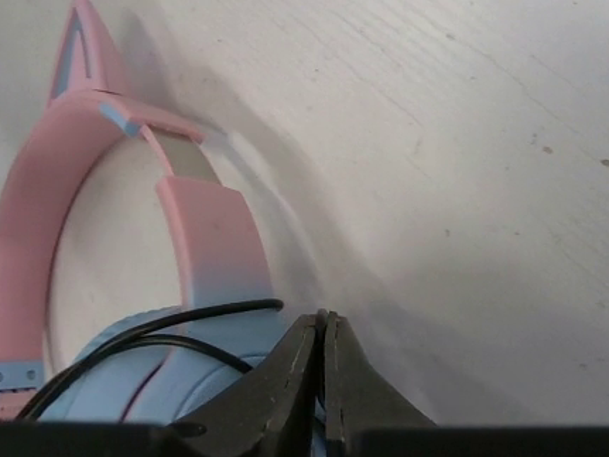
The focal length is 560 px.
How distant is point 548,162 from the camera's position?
0.459 ft

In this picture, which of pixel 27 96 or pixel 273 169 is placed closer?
pixel 273 169

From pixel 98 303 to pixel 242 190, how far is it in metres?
0.103

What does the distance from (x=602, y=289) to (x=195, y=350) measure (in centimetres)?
10.2

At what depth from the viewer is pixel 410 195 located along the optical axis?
164mm

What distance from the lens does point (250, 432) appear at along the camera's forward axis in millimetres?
71

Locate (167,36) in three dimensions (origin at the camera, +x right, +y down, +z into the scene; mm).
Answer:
(-55, -78, 235)

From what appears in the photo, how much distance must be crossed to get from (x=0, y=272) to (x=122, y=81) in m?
0.120

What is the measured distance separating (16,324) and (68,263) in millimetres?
37

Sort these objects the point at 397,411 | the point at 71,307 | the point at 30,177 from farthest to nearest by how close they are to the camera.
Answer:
the point at 71,307, the point at 30,177, the point at 397,411

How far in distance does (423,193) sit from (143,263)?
5.22 inches

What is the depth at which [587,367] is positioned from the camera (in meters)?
0.132

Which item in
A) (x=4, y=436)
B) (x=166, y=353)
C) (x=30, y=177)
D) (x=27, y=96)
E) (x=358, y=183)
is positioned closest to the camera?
(x=4, y=436)

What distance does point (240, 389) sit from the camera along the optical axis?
90 mm

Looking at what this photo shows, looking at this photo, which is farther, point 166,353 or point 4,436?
point 166,353

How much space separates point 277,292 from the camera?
0.639 feet

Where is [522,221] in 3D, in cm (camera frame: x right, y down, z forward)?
(5.8, -0.2, 14.3)

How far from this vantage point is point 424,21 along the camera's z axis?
0.164m

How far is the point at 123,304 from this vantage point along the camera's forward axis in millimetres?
249

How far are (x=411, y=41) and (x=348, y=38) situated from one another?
0.076ft

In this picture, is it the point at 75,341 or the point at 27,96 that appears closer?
the point at 75,341

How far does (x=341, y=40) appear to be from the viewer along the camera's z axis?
7.16 inches

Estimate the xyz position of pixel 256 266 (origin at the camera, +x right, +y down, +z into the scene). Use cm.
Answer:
(-1.3, 1.1, 15.9)
